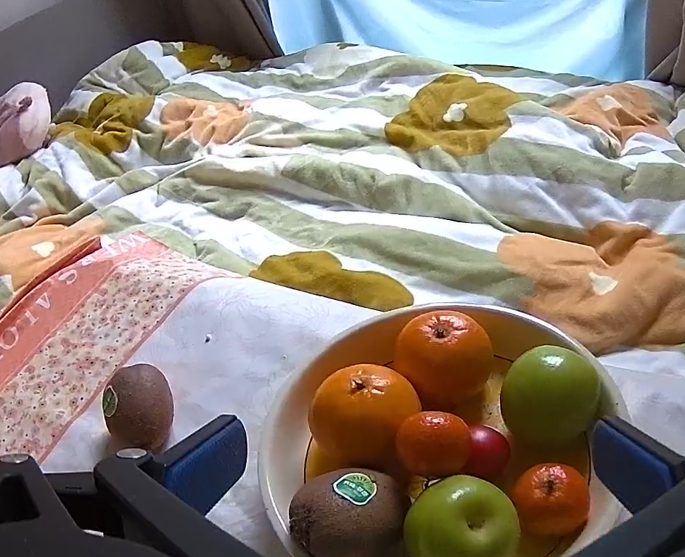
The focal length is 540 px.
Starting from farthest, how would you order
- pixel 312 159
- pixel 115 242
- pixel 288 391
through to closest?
pixel 312 159 → pixel 115 242 → pixel 288 391

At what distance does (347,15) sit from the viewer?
153.2 centimetres

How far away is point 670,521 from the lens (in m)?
0.061

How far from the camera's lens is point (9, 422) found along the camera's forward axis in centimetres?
38.0

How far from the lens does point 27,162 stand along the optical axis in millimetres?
1089

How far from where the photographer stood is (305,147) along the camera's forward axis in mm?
1028

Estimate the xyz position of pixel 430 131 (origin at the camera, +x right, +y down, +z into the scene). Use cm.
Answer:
(15.6, -26.7, 95.1)

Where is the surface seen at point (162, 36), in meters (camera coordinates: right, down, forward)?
(-0.618, -0.799, 1.613)

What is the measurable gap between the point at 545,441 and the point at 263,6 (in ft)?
5.329

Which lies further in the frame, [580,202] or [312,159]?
[312,159]

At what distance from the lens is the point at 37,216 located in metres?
1.001

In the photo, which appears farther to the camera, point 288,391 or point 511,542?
point 288,391

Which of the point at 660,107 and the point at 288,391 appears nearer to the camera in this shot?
the point at 288,391

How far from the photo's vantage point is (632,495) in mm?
100

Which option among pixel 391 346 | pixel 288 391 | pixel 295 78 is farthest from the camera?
pixel 295 78

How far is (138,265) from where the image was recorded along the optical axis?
0.520 meters

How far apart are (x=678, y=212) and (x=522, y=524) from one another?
606 mm

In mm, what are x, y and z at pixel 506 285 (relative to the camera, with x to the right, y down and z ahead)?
(198, 7, 636)

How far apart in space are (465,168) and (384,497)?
0.686 metres

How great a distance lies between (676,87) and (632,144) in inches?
13.53

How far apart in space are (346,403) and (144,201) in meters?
0.889

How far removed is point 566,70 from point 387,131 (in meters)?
0.662

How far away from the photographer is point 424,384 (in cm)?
29.9
